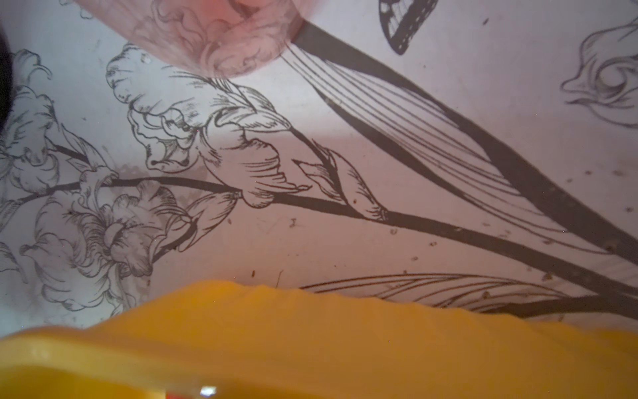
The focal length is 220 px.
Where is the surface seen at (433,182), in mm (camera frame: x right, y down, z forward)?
(50, -5, 93)

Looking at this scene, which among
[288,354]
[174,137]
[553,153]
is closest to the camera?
[288,354]

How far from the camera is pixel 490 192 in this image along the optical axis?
0.292 ft

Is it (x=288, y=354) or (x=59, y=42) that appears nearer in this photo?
(x=288, y=354)

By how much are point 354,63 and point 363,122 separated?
0.024 metres

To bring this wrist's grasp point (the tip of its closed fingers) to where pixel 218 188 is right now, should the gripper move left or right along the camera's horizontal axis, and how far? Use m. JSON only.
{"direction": "left", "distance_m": 0.048}

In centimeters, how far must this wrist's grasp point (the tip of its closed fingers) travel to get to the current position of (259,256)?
3.7

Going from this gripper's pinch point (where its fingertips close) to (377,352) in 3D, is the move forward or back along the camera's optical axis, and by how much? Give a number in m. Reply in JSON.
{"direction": "back", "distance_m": 0.031}

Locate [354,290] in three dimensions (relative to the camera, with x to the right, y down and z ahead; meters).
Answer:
(0.018, 0.039, 0.099)

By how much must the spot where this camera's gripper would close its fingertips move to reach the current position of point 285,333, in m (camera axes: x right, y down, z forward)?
(-0.009, -0.011, -0.027)

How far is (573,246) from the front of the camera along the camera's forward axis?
84mm

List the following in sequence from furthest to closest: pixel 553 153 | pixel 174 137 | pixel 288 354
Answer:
1. pixel 174 137
2. pixel 553 153
3. pixel 288 354

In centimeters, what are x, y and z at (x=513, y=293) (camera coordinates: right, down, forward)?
(7.9, 3.6, 8.8)

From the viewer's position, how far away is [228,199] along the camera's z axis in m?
0.110

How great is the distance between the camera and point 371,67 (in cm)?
9.7

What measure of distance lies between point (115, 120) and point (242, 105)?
0.075m

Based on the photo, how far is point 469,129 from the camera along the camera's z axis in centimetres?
9.0

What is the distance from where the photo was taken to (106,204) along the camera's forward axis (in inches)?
4.88

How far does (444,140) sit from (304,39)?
2.91 inches

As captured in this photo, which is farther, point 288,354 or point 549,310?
point 549,310

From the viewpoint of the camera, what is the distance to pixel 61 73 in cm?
12.8

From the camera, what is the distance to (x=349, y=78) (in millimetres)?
99

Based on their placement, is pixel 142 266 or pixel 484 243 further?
pixel 142 266

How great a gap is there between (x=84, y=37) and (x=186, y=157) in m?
0.091

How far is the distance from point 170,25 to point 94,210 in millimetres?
102

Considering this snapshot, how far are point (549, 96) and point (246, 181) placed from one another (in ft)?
0.419

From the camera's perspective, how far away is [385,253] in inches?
3.81
